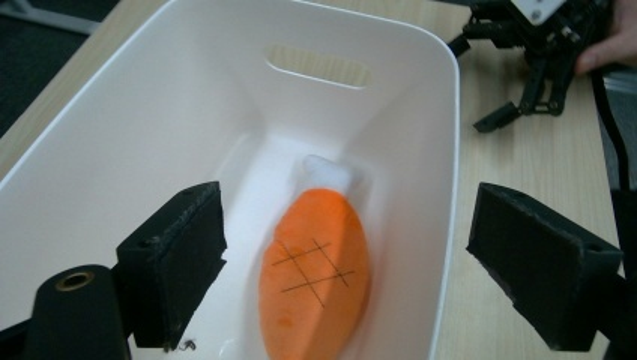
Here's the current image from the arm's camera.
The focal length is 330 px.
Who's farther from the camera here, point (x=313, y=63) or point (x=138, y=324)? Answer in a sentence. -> Point (x=313, y=63) is further away.
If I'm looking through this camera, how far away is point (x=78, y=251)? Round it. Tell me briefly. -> 20 centimetres or so.
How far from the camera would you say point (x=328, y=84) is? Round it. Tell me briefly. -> Close to 26 centimetres.
